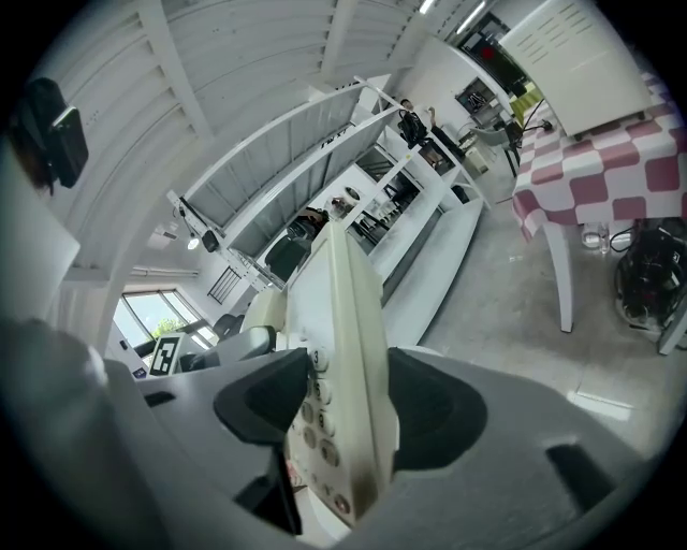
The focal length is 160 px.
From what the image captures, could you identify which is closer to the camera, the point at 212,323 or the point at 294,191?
the point at 294,191

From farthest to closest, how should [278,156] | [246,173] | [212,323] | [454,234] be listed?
[212,323] → [454,234] → [278,156] → [246,173]

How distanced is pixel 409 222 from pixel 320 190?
0.900 m

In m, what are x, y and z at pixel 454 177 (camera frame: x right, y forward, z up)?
(1.014, 1.227, 0.853)

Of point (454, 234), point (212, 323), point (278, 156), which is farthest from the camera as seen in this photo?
point (212, 323)

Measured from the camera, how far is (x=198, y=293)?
5366 mm

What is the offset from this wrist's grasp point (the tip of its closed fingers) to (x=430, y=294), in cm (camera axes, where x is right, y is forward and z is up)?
(65.5, 103.6, -14.2)

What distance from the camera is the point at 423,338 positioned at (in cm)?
112.2

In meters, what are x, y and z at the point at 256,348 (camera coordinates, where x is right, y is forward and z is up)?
(-0.081, 0.128, -0.072)

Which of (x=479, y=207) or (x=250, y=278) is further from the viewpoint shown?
(x=479, y=207)

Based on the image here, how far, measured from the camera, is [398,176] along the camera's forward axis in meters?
2.528

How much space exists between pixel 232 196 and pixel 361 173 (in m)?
3.517

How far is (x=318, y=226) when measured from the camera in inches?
74.30

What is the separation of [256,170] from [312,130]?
68.4 centimetres

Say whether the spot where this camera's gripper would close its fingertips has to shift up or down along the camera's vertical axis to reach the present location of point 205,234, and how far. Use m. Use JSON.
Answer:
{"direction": "up", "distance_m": 0.234}

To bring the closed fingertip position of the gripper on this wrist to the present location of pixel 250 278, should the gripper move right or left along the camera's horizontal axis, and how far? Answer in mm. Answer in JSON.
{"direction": "left", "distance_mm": 485}

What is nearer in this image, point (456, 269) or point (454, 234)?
point (456, 269)

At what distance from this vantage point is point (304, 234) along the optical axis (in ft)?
6.149

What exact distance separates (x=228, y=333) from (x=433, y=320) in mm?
2100

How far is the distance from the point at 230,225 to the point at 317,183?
35.37 inches

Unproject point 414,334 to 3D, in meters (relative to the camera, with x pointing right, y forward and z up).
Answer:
(0.470, 1.010, -0.444)

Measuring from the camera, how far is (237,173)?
954 mm

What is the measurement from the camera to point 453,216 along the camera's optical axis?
162.3cm

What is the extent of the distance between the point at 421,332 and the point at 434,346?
0.509ft

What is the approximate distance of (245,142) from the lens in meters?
0.788

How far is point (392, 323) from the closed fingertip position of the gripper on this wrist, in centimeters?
130.7

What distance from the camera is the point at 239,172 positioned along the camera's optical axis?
0.965 m
